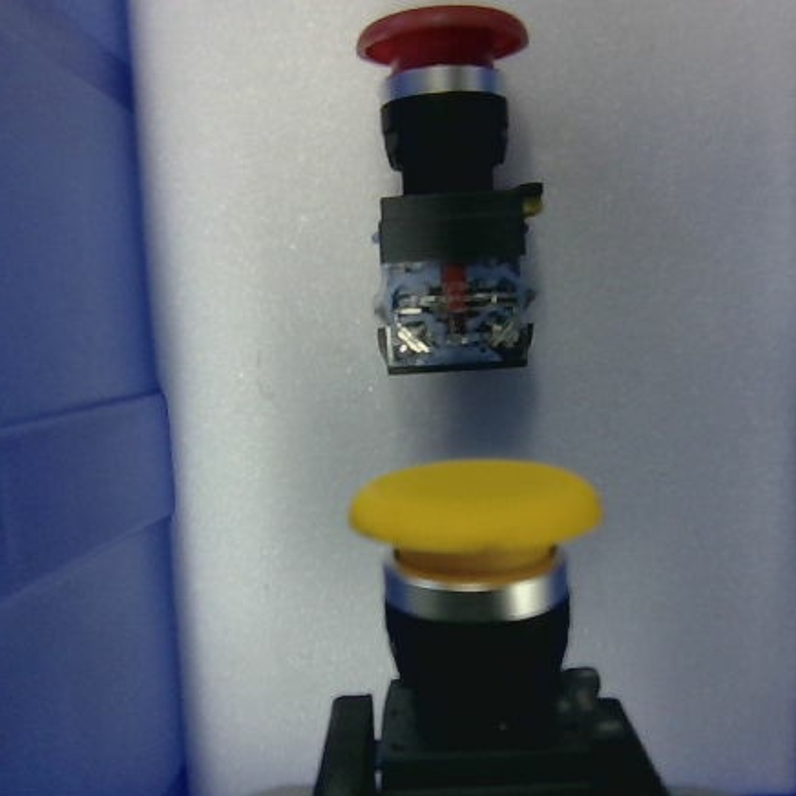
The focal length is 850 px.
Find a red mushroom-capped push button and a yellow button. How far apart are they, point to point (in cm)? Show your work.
Red mushroom-capped push button: at (437, 35), depth ≈ 17.9 cm
Yellow button: at (464, 515), depth ≈ 12.7 cm
Offset in the image plane ≈ 9.7 cm
Depth offset = 17.9 - 12.7 = 5.2 cm
Total distance = √(offset in the image plane² + depth offset²) = √(9.7² + 5.2²) = 11.0 cm
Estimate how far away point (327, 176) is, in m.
0.22
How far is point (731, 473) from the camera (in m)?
0.22
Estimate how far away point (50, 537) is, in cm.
16.5
